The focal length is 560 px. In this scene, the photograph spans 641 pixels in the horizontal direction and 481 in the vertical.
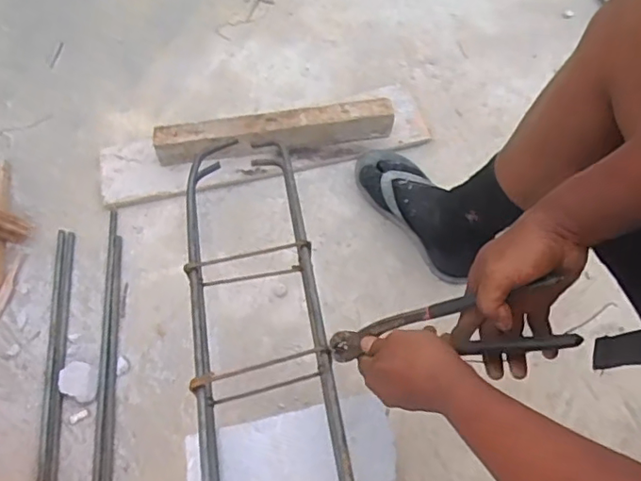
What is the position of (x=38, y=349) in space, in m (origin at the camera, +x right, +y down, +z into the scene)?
(-0.409, 0.158, 0.812)

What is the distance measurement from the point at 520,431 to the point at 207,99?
85.5 centimetres

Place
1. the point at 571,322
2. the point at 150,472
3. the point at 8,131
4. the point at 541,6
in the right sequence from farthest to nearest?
1. the point at 541,6
2. the point at 8,131
3. the point at 571,322
4. the point at 150,472

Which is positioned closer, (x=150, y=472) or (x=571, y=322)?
(x=150, y=472)

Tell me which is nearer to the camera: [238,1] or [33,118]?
[33,118]

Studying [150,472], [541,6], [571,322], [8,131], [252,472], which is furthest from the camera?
[541,6]

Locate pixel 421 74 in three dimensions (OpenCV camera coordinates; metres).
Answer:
(0.199, -0.326, 1.099)

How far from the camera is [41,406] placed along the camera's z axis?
76.8cm

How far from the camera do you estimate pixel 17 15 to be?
124.8 cm

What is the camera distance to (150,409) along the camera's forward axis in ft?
2.510

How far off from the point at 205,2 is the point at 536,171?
35.06 inches

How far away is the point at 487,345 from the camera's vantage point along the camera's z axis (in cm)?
51.2

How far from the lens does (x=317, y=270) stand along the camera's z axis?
2.803 feet

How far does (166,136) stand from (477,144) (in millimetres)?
540

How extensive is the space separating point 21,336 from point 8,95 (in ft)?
1.659

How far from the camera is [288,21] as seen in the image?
1.189 m

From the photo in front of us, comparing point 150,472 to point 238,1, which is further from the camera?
point 238,1

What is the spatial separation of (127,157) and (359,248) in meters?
0.443

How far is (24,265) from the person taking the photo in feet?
2.906

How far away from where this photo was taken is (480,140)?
100.5 centimetres

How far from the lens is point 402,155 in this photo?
0.977 metres

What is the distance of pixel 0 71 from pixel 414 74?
81.6cm

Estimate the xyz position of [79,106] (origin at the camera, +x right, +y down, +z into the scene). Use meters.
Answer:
(-0.455, -0.254, 1.059)
